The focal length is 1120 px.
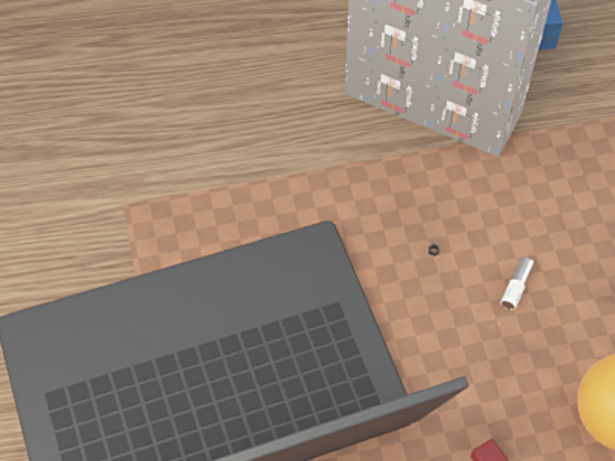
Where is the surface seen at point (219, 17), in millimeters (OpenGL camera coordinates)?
(-92, 223, -1193)

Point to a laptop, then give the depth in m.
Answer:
(198, 380), 0.958 m

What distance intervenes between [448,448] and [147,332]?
27.9 cm

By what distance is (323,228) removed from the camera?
40.93 inches

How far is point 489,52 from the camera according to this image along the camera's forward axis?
3.235ft

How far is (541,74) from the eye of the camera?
115.4cm

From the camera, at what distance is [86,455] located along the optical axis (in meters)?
0.924

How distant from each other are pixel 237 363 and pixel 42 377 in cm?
16.5

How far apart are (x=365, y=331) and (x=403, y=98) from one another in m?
0.249

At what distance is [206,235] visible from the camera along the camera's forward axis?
1050 millimetres

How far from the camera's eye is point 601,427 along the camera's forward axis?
2.934 ft

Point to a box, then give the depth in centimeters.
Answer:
[447,31], 99.1 centimeters

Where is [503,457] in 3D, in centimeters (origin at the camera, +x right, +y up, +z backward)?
(16.2, -18.8, -91.5)

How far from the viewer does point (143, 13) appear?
3.921 ft

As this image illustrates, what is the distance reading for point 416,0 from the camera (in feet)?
3.214
